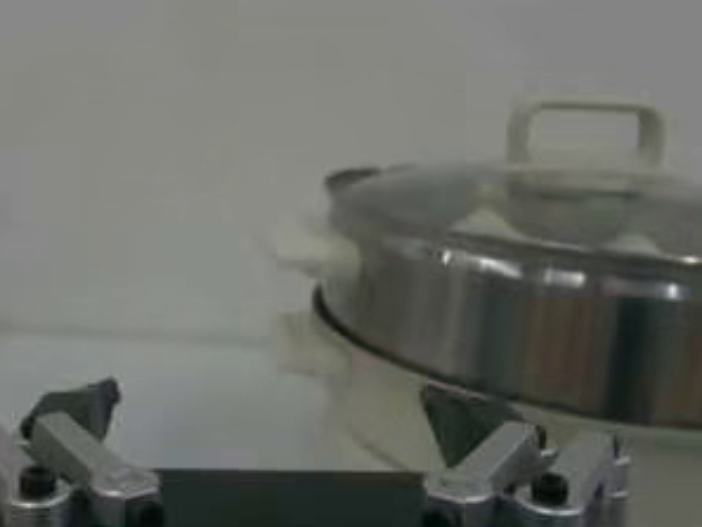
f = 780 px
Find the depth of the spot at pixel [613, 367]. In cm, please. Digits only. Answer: 34.1
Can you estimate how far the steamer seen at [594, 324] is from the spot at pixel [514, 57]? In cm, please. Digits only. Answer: 49.0
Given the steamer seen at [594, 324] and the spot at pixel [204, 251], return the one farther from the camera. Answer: spot at pixel [204, 251]
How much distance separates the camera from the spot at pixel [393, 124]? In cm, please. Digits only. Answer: 77.2
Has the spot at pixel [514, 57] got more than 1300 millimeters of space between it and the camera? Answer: no
